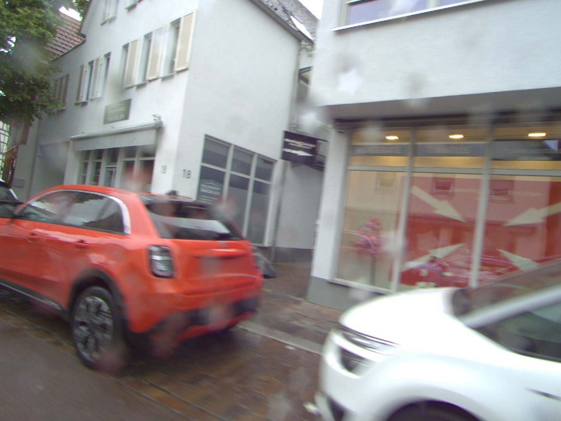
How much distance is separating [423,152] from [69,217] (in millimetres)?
5018

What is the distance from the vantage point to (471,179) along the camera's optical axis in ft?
19.5

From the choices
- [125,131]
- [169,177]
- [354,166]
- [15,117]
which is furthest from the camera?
[15,117]

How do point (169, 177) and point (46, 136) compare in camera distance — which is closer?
point (169, 177)

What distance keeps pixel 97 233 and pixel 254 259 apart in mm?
1562

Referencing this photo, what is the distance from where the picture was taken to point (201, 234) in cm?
387

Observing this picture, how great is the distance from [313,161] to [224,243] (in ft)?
11.7

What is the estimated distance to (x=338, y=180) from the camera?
6.33m

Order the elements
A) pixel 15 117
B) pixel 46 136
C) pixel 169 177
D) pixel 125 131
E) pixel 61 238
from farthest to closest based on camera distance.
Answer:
pixel 46 136
pixel 15 117
pixel 125 131
pixel 169 177
pixel 61 238

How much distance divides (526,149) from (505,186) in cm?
98

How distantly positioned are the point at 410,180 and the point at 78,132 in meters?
12.3

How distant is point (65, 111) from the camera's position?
14.3 metres

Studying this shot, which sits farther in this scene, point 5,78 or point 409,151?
point 5,78

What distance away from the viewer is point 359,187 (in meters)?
7.01

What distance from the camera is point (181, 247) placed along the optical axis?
3.06 metres

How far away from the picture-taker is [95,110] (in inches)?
483

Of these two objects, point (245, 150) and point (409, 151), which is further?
point (245, 150)

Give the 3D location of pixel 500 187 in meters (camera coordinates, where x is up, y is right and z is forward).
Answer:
(0.37, 3.73, 5.68)

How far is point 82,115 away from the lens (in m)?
13.0

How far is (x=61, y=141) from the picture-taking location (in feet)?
46.5

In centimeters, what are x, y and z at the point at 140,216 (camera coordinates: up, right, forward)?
(-6, -124, 317)

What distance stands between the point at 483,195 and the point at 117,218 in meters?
4.78

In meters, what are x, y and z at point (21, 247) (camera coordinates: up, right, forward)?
(-0.38, -2.74, 3.82)
